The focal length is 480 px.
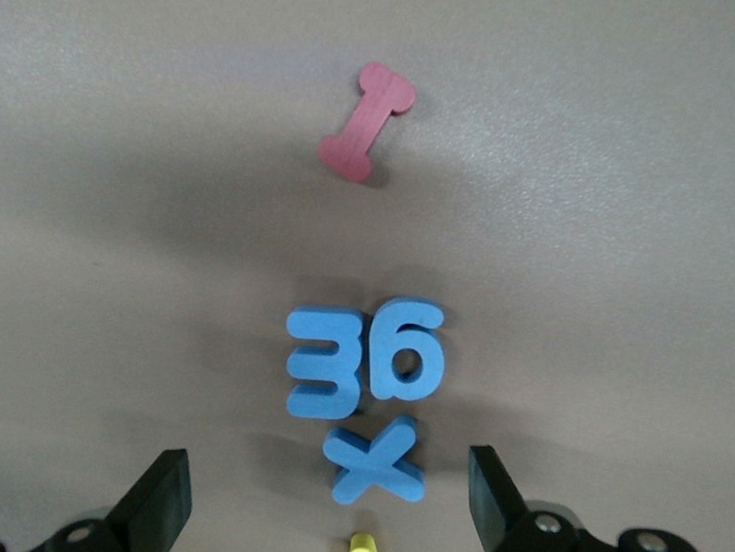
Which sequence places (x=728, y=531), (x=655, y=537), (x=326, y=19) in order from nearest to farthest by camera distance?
(x=655, y=537), (x=326, y=19), (x=728, y=531)

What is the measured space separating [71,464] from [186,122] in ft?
0.427

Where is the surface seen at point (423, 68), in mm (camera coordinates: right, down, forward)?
(16, -61, 139)

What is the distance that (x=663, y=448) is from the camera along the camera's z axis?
6.13 inches

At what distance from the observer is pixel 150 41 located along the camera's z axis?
0.142m

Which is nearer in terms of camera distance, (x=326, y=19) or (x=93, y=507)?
(x=326, y=19)

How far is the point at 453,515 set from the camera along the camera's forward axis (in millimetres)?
165

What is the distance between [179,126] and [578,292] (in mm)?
134

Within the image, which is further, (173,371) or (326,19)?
(173,371)

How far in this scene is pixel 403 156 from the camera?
144mm

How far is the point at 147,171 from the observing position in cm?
14.9

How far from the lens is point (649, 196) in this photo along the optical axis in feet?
0.465

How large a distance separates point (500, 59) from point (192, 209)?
0.104m

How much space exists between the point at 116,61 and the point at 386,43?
82 millimetres

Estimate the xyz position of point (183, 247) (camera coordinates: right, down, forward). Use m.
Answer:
(-0.060, -0.009, 0.153)

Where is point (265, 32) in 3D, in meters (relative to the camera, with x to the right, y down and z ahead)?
(-0.030, -0.072, 0.140)

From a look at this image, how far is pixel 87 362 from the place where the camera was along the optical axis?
0.532 ft

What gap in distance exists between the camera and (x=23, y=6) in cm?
14.2

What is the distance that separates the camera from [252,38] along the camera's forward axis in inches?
5.52

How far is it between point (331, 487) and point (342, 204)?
0.099 meters

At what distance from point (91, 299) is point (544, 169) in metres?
0.152

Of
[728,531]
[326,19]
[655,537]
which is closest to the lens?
[655,537]

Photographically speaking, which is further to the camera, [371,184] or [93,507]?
[93,507]
